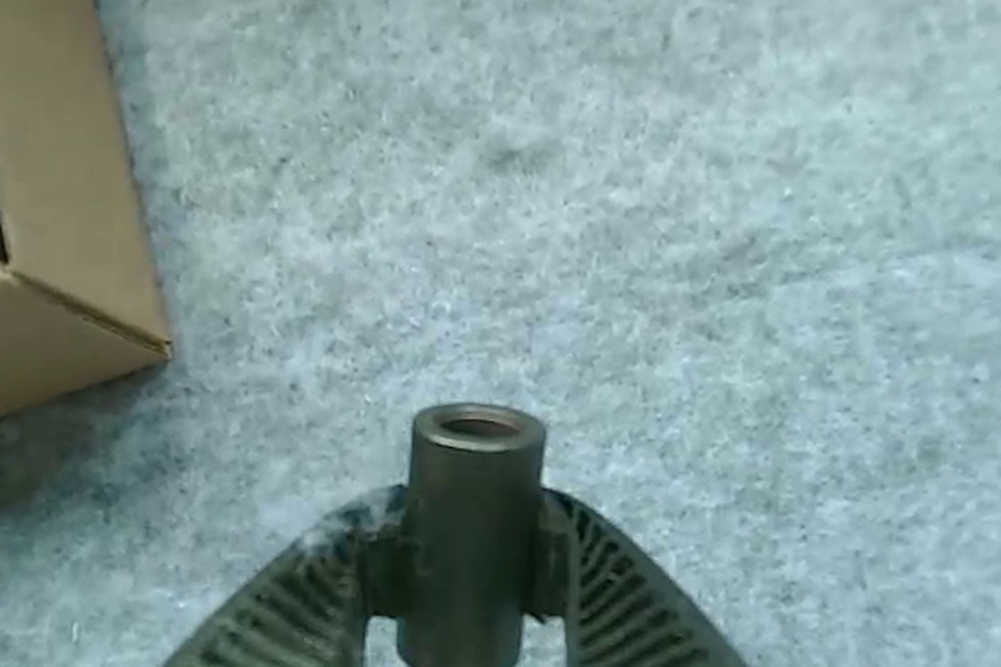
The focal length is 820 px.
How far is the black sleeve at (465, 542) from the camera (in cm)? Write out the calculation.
Physical size ≈ 1.9 cm
Endpoints: (404, 534), (536, 553)
Size in the image = √((536 - 404)² + (553 - 534)²) = 133 px
Distance = focal length · physical size / size in the image = 820 · 1.9 / 133 = 11.7 cm
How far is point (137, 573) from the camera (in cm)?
16.8
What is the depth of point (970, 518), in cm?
15.3
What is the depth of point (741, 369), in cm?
16.4
